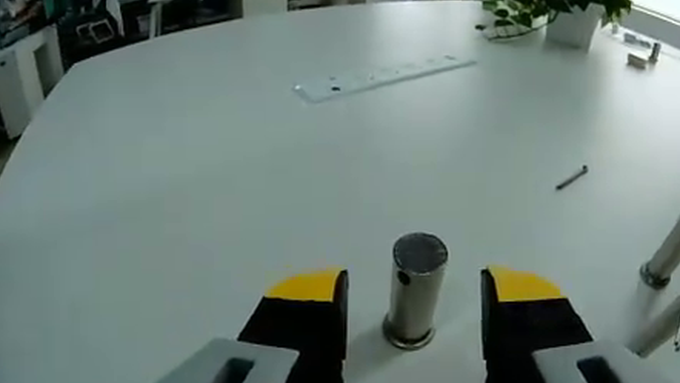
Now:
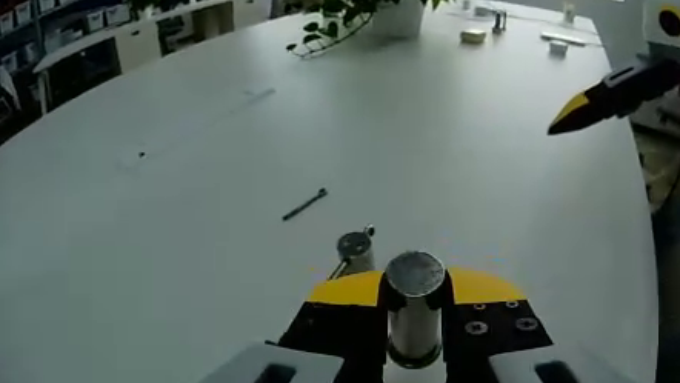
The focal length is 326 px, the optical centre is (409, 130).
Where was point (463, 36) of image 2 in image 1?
[630, 57]
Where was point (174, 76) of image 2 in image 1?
[343, 27]
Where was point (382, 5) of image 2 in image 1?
[567, 9]
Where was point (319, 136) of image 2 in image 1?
[548, 116]
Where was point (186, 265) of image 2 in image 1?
[446, 221]
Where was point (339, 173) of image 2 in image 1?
[584, 154]
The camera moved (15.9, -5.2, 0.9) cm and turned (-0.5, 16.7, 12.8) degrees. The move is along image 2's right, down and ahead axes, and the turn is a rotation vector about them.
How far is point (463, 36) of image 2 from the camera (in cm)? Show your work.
Same point in image 1: (630, 57)
Lens distortion: too large to triangulate
Depth by eye ≈ 82.1 cm
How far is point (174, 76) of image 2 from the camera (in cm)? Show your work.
Same point in image 1: (343, 27)
Lens distortion: too large to triangulate
Depth by eye ≈ 61.0 cm
